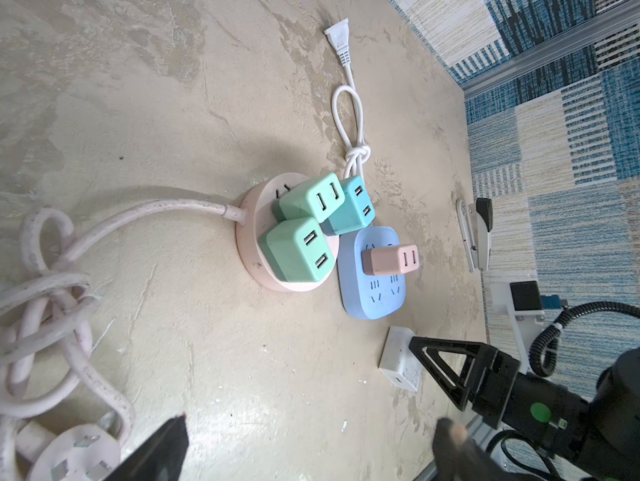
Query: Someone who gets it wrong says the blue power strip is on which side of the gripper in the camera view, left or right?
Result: left
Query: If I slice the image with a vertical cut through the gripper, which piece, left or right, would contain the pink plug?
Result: right
